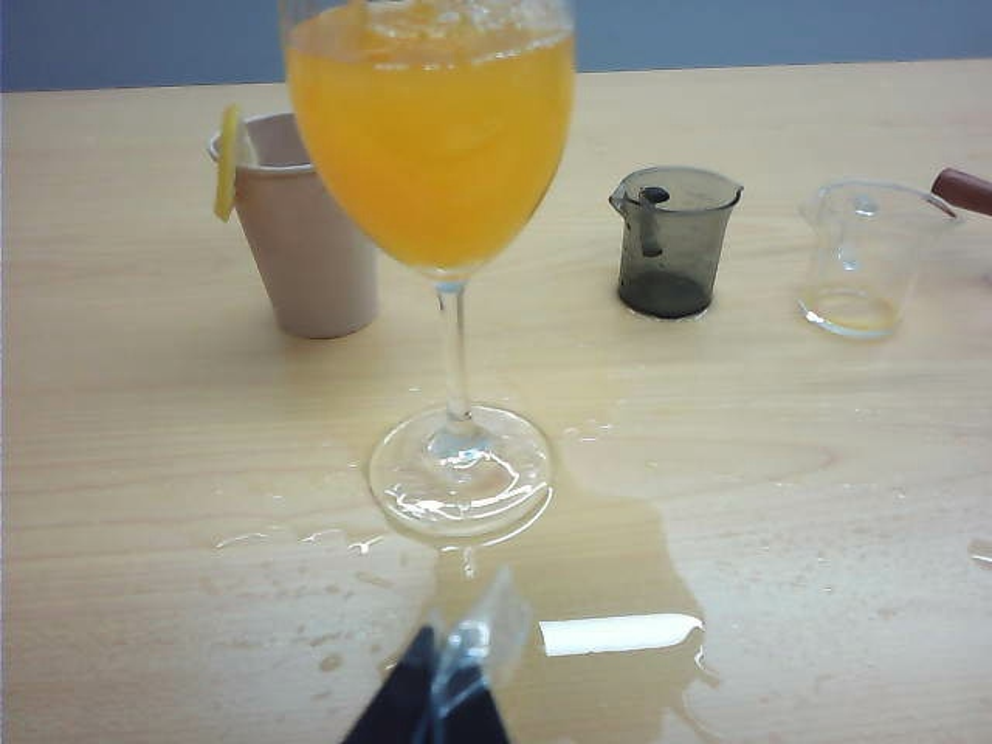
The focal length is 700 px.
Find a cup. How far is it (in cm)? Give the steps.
Pixel: (315, 259)
Endpoints: (263, 114), (344, 334)
Apparent size = sqrt((344 - 263)^2 + (334 - 114)^2) = 234 px
Physical size ≈ 11.2 cm
Distance = focal length * physical size / apparent size = 700 * 11.2 / 234 = 33.5 cm
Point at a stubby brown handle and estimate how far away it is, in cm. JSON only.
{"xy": [963, 189], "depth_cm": 39.8}
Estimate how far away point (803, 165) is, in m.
0.530
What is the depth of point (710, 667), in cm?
21.6
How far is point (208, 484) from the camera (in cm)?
27.7
